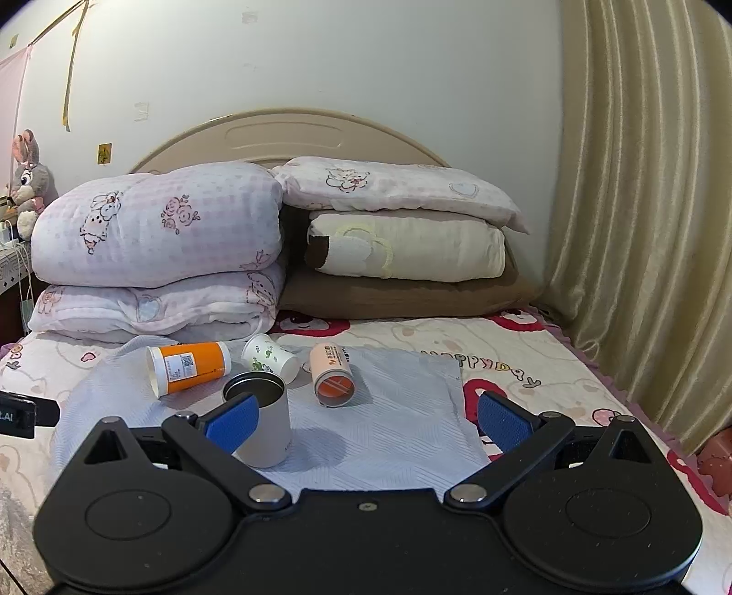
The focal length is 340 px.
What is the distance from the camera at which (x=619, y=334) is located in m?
0.855

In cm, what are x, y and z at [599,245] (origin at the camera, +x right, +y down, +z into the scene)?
(81.0, -25.2, 97.2)

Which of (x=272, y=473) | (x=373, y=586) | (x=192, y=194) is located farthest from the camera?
(x=192, y=194)

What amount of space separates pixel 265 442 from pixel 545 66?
5.198 ft

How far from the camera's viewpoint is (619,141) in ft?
2.478

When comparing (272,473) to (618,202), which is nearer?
(272,473)

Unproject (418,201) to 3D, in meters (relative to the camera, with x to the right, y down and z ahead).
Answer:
(0.117, -0.264, 0.738)

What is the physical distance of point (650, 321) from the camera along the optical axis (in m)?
0.678

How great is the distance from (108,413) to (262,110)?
98.6 cm

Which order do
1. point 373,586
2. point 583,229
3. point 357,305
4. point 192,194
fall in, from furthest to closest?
point 583,229 → point 357,305 → point 192,194 → point 373,586

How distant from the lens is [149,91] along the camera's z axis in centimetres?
86.8

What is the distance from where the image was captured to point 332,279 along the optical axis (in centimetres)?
77.5

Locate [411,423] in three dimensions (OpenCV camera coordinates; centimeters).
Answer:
(6.4, 15.1, 47.0)

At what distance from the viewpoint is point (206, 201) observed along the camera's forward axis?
21.90 inches

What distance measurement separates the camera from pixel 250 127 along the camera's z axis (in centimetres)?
94.8

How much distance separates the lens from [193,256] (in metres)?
0.580

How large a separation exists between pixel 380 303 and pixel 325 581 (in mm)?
754

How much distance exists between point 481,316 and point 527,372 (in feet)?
0.775

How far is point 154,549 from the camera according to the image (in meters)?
0.034

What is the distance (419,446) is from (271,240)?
1.536 ft

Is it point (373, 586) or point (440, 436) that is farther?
point (440, 436)

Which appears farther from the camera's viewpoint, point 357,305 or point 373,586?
point 357,305

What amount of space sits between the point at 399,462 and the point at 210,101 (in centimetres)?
123.9
